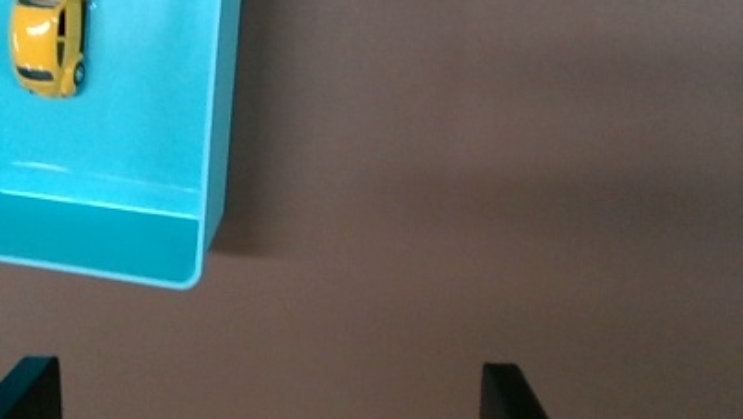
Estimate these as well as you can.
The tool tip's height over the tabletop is 14 inches.
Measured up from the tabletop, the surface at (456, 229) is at 0 inches.
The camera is 20 inches above the tabletop.
